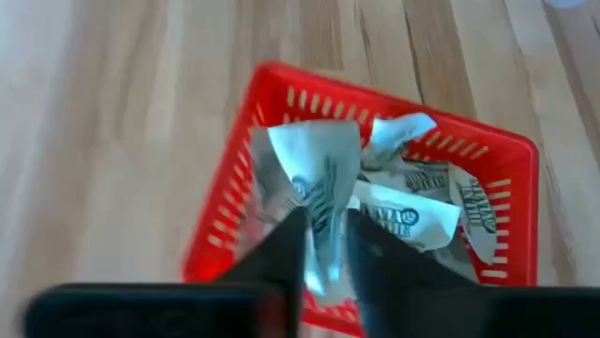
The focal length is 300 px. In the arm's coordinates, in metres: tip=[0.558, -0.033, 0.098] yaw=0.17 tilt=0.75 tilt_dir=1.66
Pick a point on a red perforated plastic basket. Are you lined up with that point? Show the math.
Red perforated plastic basket: pixel (292, 95)
Spot straight below the gripper: (309, 256)
Gap right in the image ≈ -0.013 m
Gap up in the image ≈ 0.079 m
Image right, in the arm's axes = (cos(yaw), sin(yaw)) = (cos(0.17), sin(0.17)) = (0.986, 0.169)
Image up, in the arm's axes = (-sin(yaw), cos(yaw)) = (-0.169, 0.986)
Move = gap right · image right + gap up · image up = -0.013 · (0.986, 0.169) + 0.079 · (-0.169, 0.986) = (-0.026, 0.076) m
Goal = tip + move = (0.558, -0.033) + (-0.026, 0.076) = (0.532, 0.043) m
Length of the move = √((-0.026)² + 0.076²) = 0.080 m
Lined up (within 0.02 m)? 0.080 ≥ 0.02, so no
